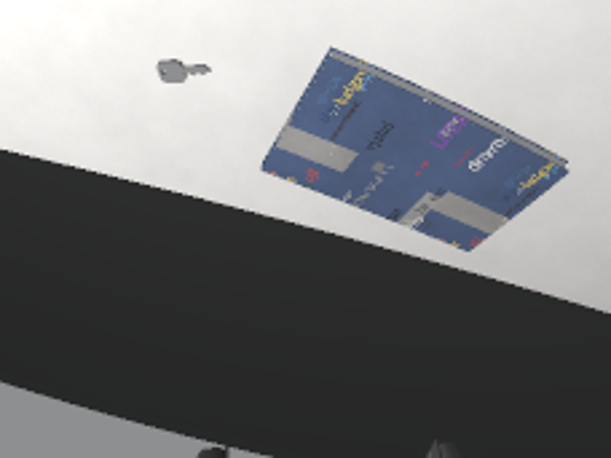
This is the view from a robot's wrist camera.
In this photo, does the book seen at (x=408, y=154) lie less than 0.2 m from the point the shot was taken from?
no

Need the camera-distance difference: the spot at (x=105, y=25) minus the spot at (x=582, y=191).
-0.066 m

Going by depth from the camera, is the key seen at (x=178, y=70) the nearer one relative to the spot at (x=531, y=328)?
yes

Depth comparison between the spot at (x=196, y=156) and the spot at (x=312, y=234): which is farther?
the spot at (x=312, y=234)

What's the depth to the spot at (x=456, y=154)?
0.435 m

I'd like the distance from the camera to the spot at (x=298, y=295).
2.354 m

